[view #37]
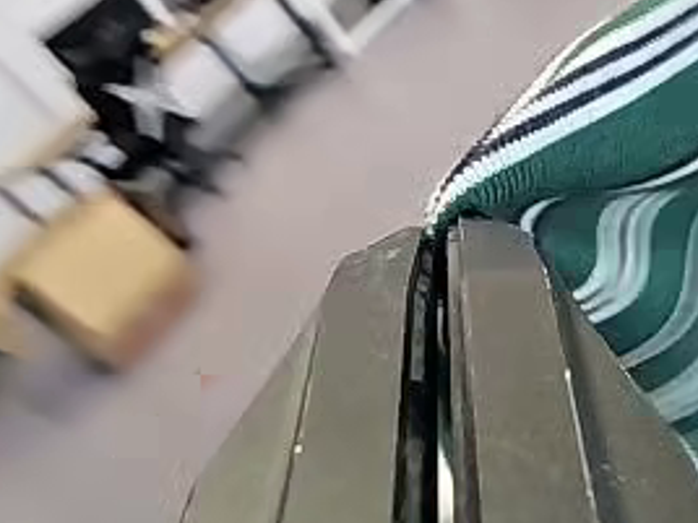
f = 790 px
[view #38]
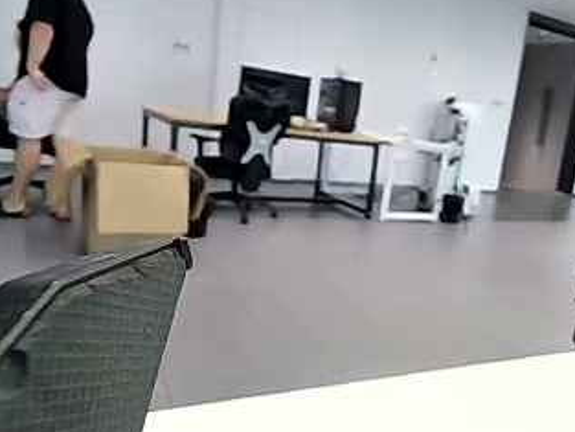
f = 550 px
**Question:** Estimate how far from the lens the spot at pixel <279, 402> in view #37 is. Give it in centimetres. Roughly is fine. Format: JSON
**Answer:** {"estimate_cm": 7}

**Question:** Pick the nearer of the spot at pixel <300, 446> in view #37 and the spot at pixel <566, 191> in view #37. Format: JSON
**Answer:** {"estimate": "spot at pixel <300, 446> in view #37"}

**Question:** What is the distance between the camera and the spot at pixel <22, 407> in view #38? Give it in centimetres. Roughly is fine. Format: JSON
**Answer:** {"estimate_cm": 6}

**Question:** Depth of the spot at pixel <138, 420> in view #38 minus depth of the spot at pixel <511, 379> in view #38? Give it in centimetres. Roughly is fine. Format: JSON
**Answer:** {"estimate_cm": -51}

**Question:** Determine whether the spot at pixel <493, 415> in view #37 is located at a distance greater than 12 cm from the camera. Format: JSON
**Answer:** {"estimate": false}

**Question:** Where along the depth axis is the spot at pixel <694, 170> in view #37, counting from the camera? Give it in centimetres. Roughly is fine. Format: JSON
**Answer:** {"estimate_cm": 13}

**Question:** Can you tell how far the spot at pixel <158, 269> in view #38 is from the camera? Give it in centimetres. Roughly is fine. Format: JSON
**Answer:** {"estimate_cm": 9}

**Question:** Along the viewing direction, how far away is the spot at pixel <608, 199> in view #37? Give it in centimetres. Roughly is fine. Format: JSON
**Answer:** {"estimate_cm": 12}

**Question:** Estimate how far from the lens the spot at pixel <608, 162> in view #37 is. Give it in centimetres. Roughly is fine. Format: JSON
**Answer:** {"estimate_cm": 11}

